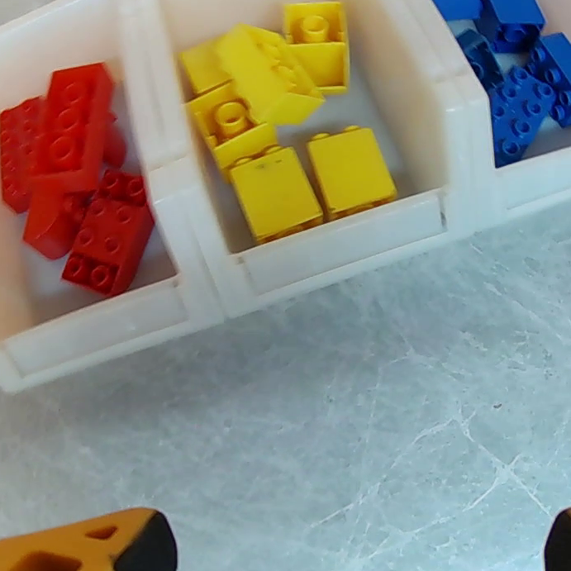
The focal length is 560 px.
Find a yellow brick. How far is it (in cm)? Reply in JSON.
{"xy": [347, 162], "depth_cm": 25.8}
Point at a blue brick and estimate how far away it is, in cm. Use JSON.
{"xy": [512, 18], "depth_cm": 29.2}
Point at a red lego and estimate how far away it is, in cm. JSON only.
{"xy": [16, 126], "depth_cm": 27.6}
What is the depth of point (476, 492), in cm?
24.6
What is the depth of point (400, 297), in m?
0.28
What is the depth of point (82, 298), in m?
0.27
